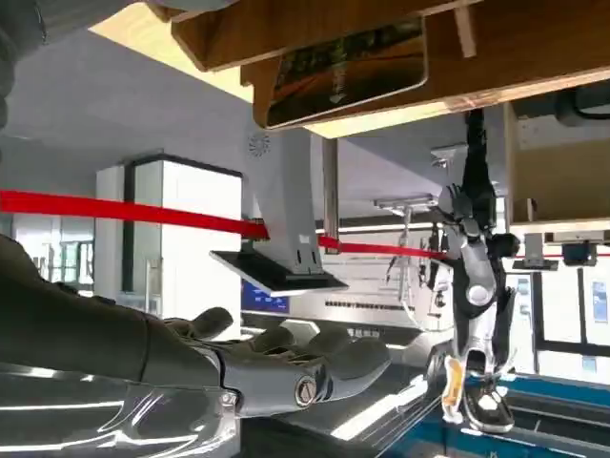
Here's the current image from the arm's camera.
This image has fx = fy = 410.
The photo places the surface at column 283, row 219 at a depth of 1.41 m.
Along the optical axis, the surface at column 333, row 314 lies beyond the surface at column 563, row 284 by 1.34 m.
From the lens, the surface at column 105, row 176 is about 3.82 m away.
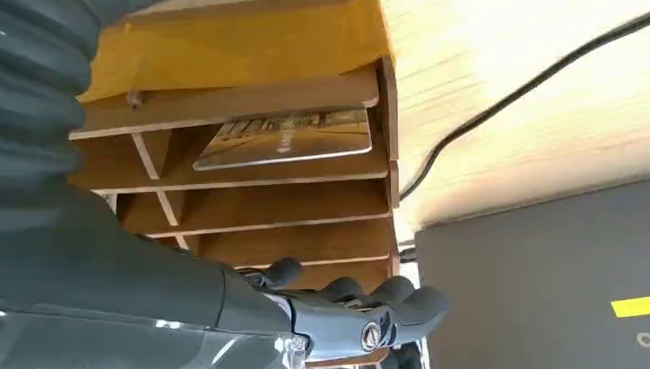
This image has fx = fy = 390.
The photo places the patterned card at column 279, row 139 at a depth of 0.13 m.
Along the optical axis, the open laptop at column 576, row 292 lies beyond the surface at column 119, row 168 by 0.10 m.
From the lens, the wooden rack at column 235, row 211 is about 0.19 m away.
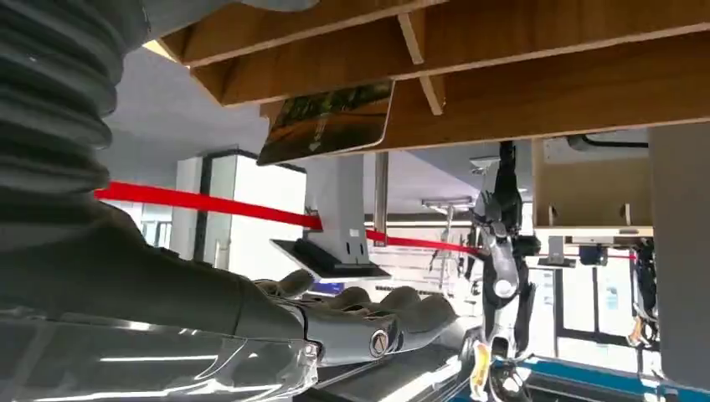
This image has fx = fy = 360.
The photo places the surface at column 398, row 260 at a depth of 7.98 m.
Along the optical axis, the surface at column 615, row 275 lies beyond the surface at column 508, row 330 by 4.74 m.
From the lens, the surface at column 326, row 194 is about 1.46 m away.
